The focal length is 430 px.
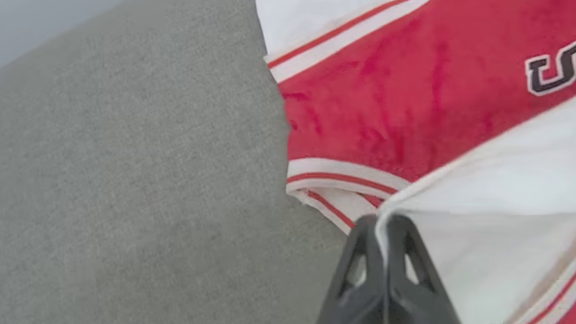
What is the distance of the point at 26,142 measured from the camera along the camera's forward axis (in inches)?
13.88

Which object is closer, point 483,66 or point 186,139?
point 483,66

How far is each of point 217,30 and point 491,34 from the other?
0.190 metres

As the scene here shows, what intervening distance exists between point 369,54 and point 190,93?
0.128m

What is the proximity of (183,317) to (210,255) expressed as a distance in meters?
0.037

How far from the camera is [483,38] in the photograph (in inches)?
9.39

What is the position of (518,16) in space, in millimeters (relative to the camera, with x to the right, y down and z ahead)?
(135, -88, 234)

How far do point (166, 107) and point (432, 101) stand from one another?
18.0 cm

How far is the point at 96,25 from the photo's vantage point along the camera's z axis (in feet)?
1.219

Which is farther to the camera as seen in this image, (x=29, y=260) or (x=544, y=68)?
(x=29, y=260)

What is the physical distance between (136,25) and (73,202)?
13.6cm

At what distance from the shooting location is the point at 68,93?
35.4 centimetres

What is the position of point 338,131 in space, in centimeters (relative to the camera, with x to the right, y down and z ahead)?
(3.0, -1.8, 25.4)

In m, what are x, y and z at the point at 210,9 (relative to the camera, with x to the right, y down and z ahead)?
(-0.055, -0.112, 0.335)

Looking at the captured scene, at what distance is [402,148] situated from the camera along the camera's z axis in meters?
0.242

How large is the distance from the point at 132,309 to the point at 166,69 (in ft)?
0.525

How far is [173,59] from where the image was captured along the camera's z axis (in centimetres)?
33.0

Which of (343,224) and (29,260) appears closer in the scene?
(343,224)

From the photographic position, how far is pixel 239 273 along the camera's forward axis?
0.262 meters

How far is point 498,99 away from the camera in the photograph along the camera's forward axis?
0.753ft

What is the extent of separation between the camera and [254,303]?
0.254 metres
